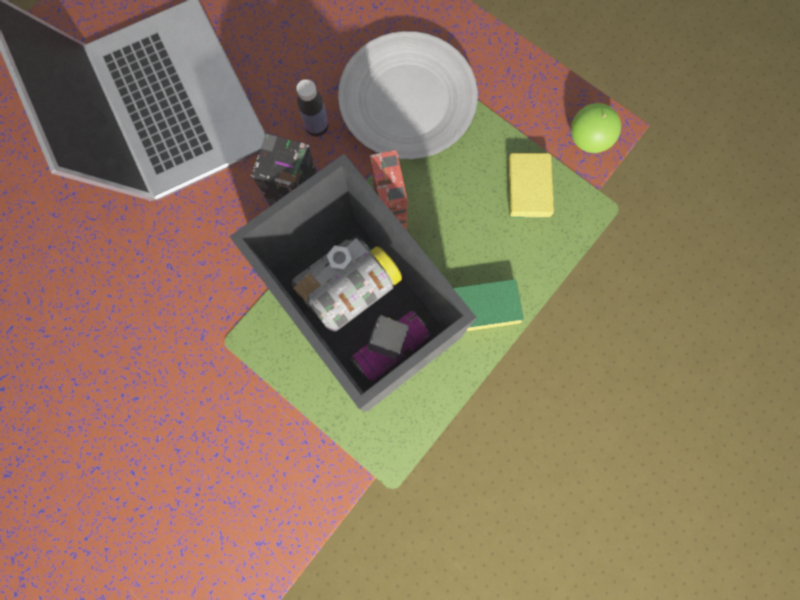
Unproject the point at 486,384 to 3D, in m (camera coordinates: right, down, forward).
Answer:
(0.271, 0.264, 1.877)

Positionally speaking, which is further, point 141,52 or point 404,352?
point 141,52

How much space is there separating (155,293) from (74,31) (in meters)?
0.546

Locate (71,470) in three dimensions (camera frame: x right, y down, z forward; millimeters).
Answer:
(-541, 281, 987)

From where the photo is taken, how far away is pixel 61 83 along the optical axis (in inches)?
38.99

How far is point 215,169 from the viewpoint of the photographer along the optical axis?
107.7 centimetres

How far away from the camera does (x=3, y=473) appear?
986 millimetres

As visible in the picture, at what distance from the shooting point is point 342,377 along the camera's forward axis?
796 mm

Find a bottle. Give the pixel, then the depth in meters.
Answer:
[312,109], 1.009 meters

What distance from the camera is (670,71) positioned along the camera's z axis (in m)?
2.086

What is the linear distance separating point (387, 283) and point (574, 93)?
0.566 metres

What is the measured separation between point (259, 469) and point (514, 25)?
5.911 ft

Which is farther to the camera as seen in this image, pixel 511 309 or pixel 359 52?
pixel 359 52

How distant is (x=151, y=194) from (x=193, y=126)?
0.147 metres

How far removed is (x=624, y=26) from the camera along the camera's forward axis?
2120mm

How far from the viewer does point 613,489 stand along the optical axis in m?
1.816

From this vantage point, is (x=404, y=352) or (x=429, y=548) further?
(x=429, y=548)

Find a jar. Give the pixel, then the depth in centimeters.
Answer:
[354,288], 83.6 centimeters

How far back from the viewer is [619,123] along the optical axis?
3.408ft
